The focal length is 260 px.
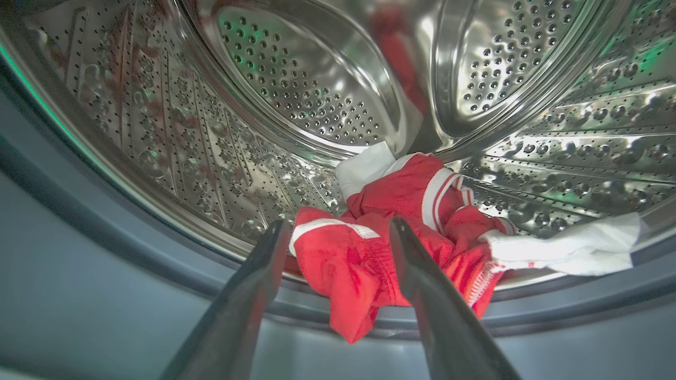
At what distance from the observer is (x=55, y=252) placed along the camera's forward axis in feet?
0.38

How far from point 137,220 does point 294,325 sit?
121mm

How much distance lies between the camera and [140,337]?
12.8 cm

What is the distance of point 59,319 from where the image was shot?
0.11 metres

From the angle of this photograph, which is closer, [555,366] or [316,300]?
[555,366]

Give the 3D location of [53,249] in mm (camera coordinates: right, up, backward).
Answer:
(-136, -22, -115)

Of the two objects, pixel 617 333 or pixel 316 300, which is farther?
pixel 316 300

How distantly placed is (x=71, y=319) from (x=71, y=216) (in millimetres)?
53

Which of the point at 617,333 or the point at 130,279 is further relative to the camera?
the point at 130,279

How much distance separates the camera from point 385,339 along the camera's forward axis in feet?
0.54

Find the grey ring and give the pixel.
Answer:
(105, 253)

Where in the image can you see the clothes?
(348, 258)

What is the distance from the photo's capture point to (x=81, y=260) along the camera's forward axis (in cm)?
12.4

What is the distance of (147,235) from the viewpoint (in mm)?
158

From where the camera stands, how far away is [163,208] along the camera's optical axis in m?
0.17

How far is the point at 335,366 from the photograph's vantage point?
0.16 metres

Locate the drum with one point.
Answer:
(296, 89)

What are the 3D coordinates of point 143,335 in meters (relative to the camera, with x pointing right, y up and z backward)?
(-0.102, -0.069, -0.130)

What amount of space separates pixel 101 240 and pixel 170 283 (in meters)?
0.04

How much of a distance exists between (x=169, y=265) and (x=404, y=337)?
15.7 cm
